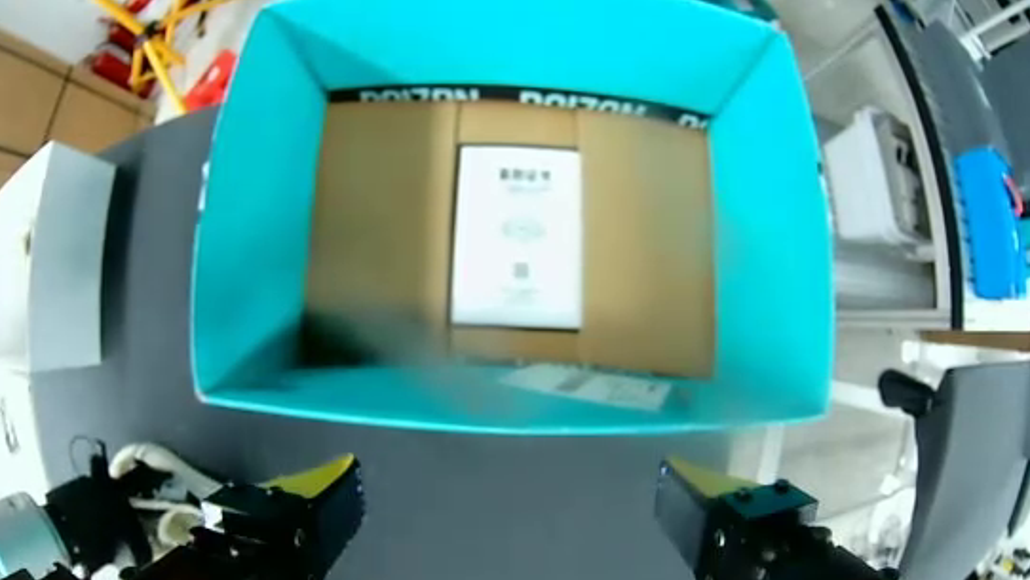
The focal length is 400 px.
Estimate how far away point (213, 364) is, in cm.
20.5
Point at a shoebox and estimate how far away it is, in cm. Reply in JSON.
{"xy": [514, 198], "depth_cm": 34.7}
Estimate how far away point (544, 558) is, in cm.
35.3
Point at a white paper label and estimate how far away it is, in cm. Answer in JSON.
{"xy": [517, 238], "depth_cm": 34.7}
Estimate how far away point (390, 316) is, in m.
0.346
